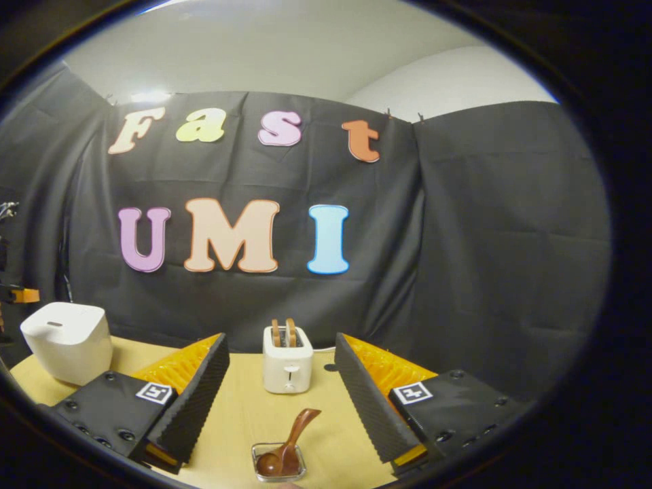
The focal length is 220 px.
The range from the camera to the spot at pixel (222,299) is 73.8 cm.
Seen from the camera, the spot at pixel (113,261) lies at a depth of 53.7 cm.
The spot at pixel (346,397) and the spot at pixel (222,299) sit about 59.1 cm from each other.
